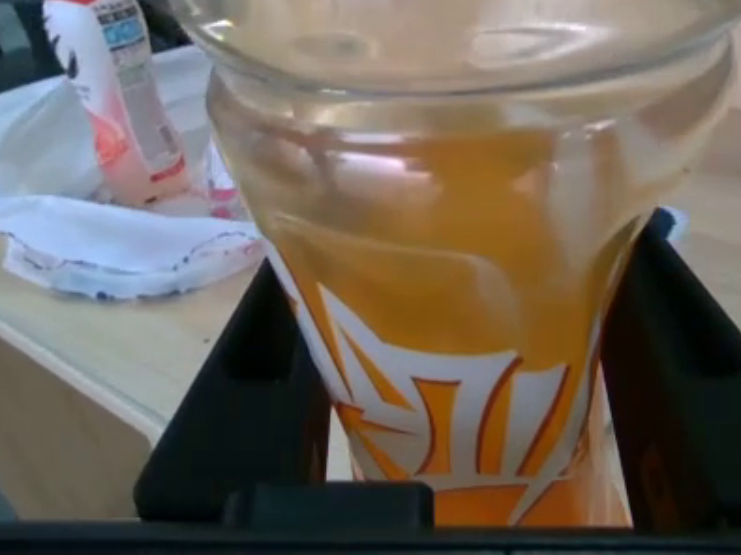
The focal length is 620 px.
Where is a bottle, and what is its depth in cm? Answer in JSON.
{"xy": [96, 30], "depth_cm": 44.1}
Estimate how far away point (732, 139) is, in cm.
53.5
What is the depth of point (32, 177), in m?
0.532
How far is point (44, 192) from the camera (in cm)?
52.7
